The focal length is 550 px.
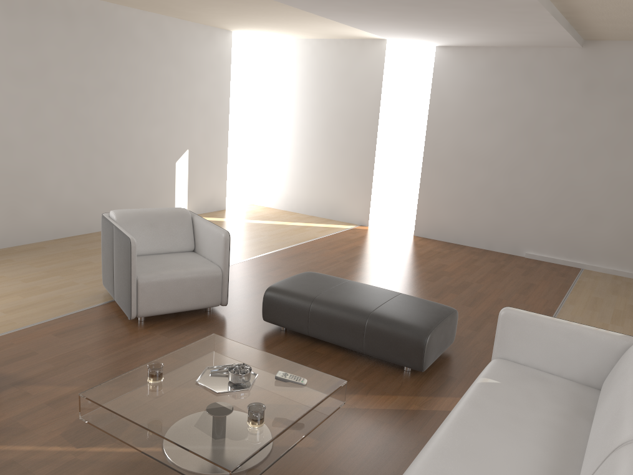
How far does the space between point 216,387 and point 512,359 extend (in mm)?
1592

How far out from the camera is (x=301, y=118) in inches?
328

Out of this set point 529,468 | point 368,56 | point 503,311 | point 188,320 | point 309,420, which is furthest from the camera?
point 368,56

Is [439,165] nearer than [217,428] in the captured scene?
No

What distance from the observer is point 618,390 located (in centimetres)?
225

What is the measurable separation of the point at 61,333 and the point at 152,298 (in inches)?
25.1

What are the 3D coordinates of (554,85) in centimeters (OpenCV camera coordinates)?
(278, -177, 646)

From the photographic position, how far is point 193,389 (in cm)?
262

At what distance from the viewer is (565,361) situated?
113 inches

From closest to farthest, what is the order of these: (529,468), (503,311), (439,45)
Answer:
(529,468) < (503,311) < (439,45)

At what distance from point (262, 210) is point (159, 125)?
2194 mm

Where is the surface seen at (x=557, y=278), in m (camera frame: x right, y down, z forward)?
(2.66, 0.45, 6.10)

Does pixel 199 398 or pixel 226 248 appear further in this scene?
pixel 226 248

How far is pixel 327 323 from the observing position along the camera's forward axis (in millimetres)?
3792

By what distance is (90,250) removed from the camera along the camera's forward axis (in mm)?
5782

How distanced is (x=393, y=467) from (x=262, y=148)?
6786 millimetres

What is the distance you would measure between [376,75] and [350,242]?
2.40 meters

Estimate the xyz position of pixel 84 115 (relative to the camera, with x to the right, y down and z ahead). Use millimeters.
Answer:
(-2575, -1360, 6142)

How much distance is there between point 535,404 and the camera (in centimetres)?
256

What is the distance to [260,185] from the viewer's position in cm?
895

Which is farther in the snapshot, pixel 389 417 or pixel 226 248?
pixel 226 248

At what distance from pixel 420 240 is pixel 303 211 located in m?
2.04

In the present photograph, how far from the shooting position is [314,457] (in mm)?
2670
